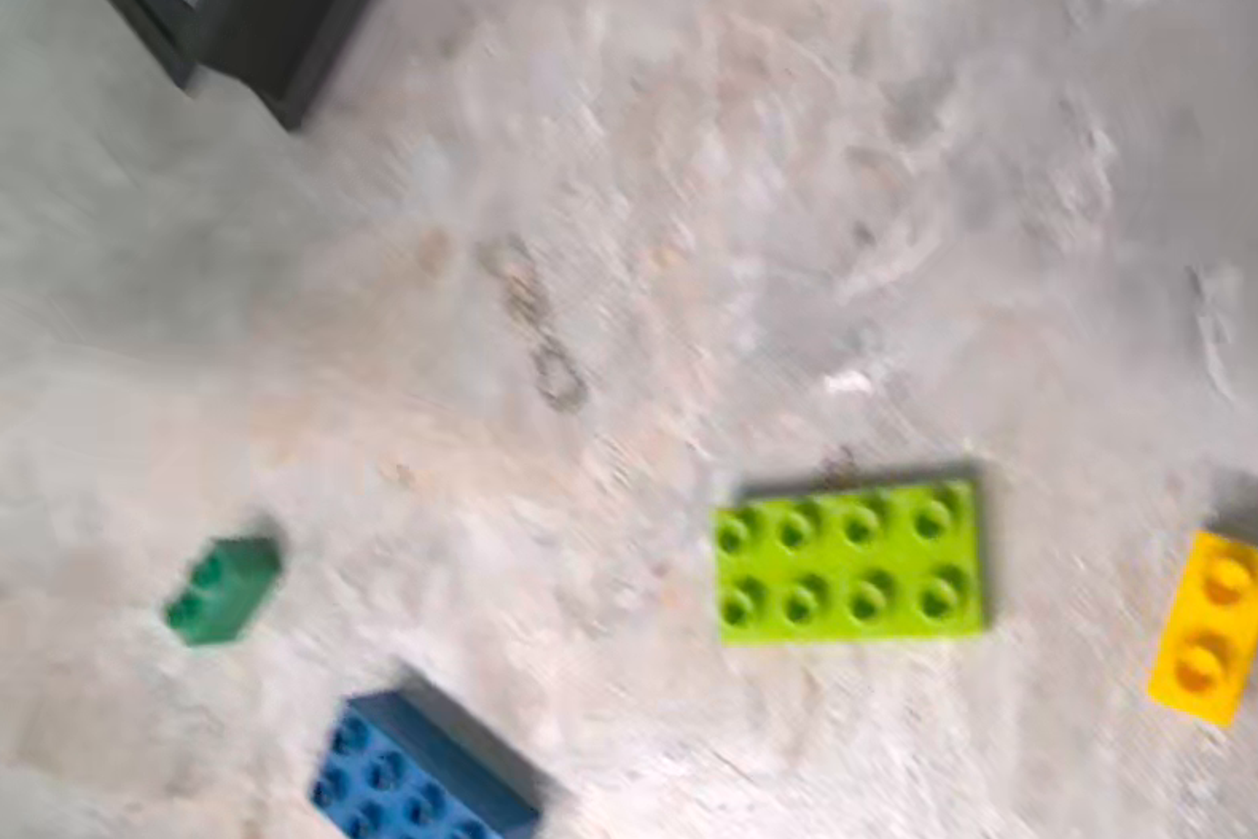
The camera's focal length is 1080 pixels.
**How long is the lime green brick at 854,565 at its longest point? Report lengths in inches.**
2.4 inches

